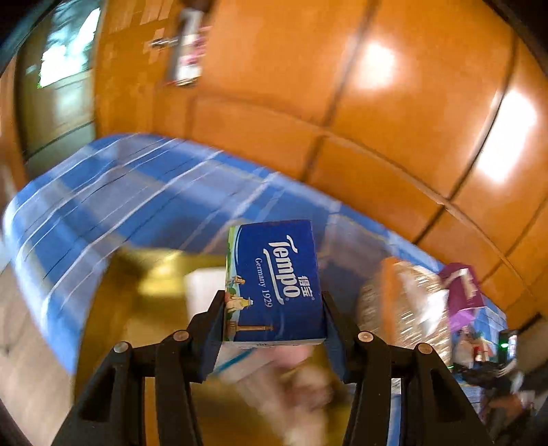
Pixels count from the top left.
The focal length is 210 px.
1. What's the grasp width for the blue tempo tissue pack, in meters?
0.048 m
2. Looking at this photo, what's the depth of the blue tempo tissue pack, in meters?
0.102 m
